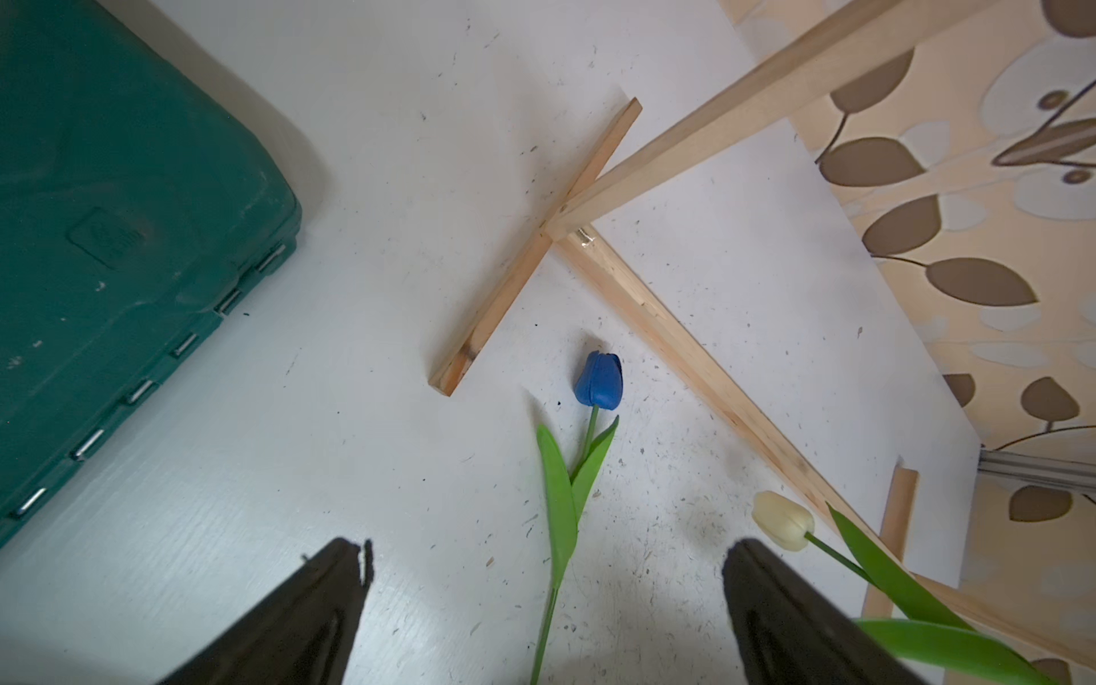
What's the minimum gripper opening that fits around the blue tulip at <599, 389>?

3.2 centimetres

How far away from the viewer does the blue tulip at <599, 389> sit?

27.9 centimetres

